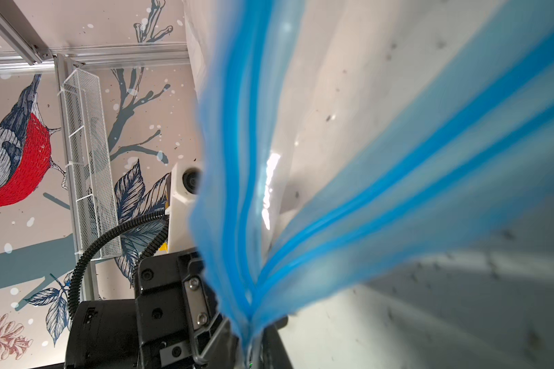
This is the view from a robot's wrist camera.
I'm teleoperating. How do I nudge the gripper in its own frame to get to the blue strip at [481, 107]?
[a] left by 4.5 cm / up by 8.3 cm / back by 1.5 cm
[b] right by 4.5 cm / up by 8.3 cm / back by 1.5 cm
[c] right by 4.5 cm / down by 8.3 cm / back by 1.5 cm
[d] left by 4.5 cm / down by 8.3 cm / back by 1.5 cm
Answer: b
